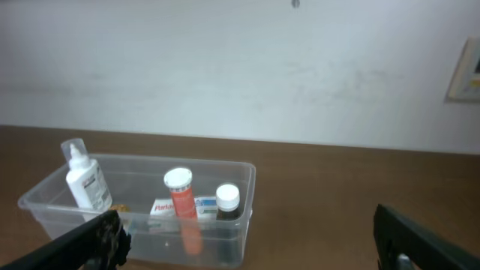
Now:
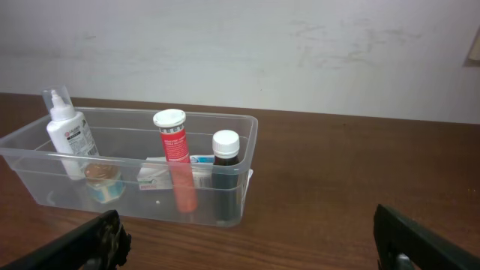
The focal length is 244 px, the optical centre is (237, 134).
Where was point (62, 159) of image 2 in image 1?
[84, 214]
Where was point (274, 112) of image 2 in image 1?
[272, 143]
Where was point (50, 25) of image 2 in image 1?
[61, 65]
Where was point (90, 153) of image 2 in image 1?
[103, 197]
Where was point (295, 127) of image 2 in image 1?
[291, 160]
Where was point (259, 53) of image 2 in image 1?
[256, 90]
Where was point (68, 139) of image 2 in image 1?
[85, 187]
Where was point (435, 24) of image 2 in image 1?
[416, 66]
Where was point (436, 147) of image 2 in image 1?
[422, 180]
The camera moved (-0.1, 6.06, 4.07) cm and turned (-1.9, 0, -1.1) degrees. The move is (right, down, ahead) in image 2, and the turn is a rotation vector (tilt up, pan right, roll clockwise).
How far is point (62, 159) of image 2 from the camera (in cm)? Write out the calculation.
In image 1: (84, 214)
Lens distortion: small
Without the rotation = (84, 214) rotated by (1.9, 0, 1.1) degrees = (84, 202)
Disparity in y = 202 - 159 = 43 px
Pixels from centre = 202 - 134 = 68 px
Depth = (focal length × move down - pixels from centre × move ahead) / disparity = (244 × 6.06 - 68 × 4.07) / 43 = (1478.64 - 276.76) / 43 = 1201.88 / 43 = 28.0 cm
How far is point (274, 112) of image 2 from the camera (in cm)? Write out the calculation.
In image 1: (272, 143)
Lens distortion: small
Without the rotation = (272, 143) rotated by (1.9, 0, 1.1) degrees = (272, 136)
Disparity in y = 136 - 112 = 24 px
Pixels from centre = 136 - 134 = 2 px
Depth = (focal length × move down - pixels from centre × move ahead) / disparity = (244 × 6.06 - 2 × 4.07) / 24 = (1478.64 - 8.14) / 24 = 1470.5 / 24 = 61.3 cm
